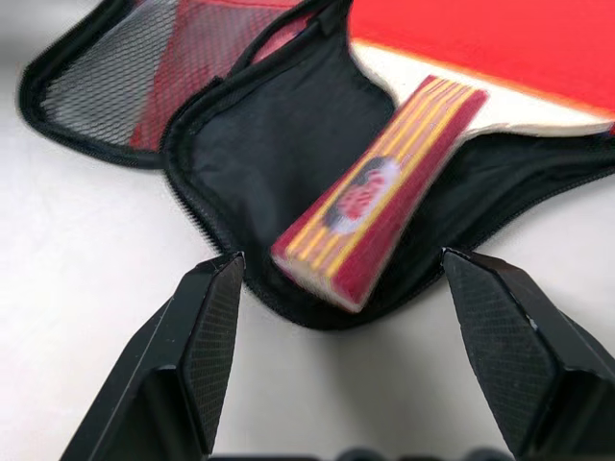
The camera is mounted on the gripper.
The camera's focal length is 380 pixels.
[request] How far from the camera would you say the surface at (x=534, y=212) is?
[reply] Approximately 14.1 cm.
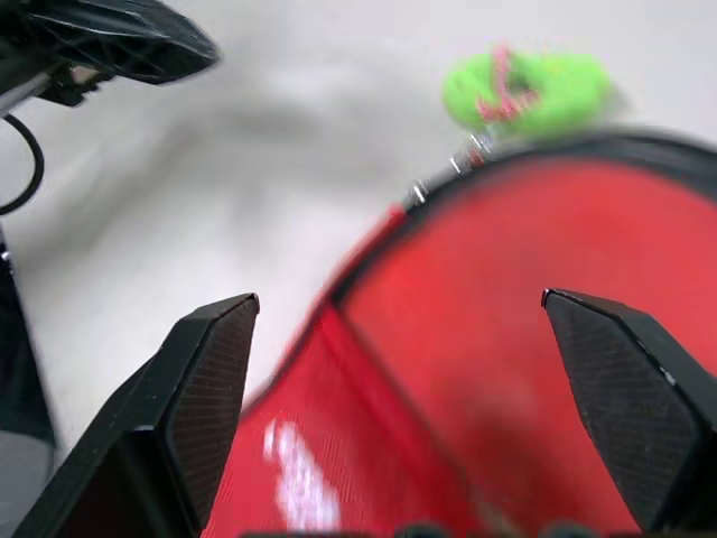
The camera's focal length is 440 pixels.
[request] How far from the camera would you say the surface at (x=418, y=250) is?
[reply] Approximately 19.3 cm.
